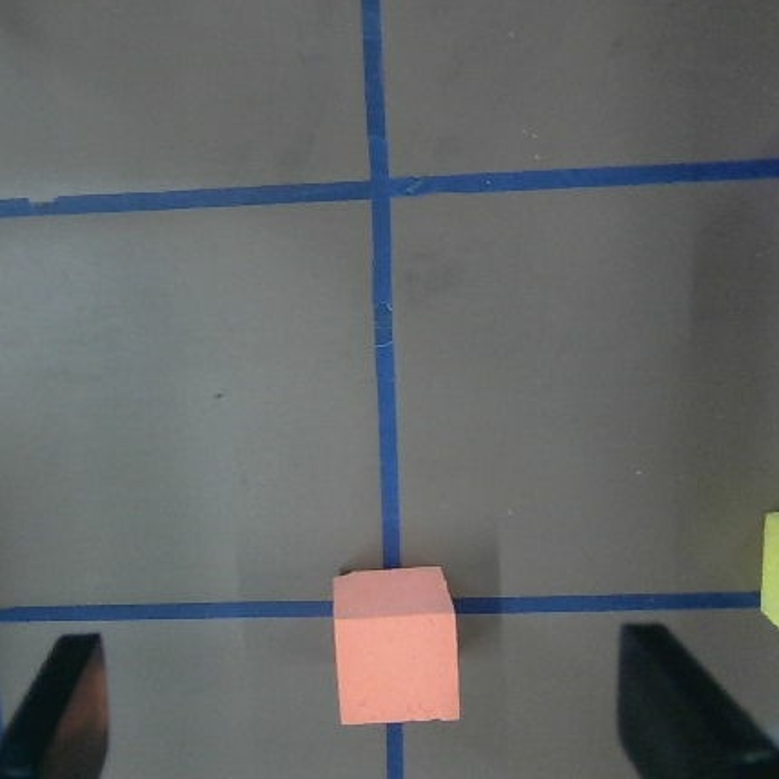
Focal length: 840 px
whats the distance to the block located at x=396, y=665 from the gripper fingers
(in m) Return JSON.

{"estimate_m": 0.294}

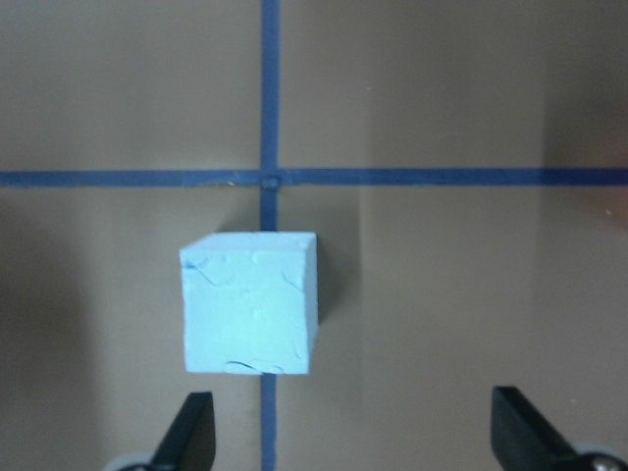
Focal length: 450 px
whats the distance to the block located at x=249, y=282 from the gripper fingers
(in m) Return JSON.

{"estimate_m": 0.077}

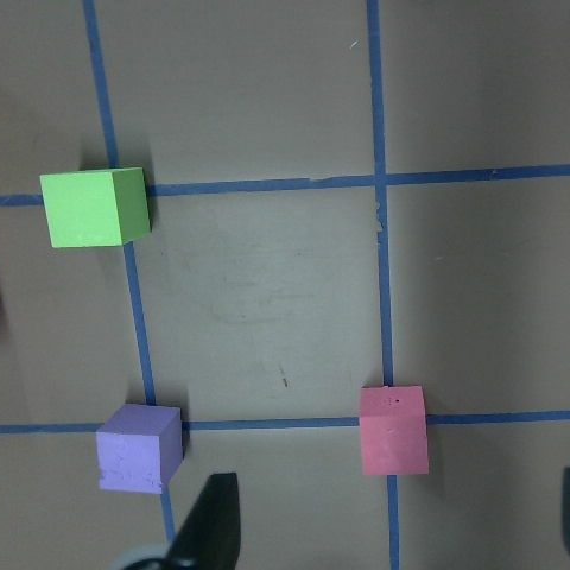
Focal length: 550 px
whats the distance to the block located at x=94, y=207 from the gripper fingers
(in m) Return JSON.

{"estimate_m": 0.405}

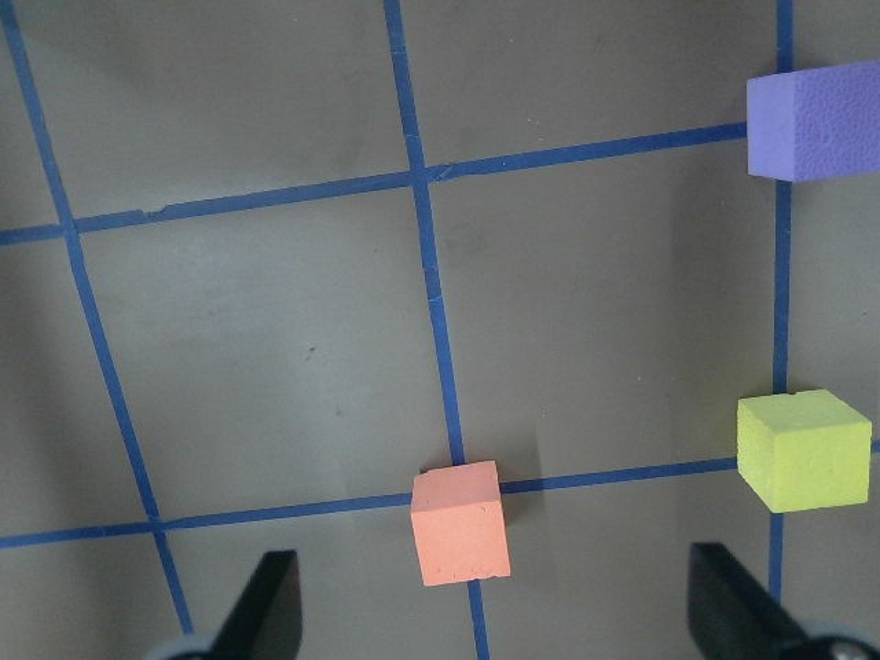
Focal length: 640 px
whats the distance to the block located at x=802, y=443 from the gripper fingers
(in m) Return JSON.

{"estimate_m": 0.333}

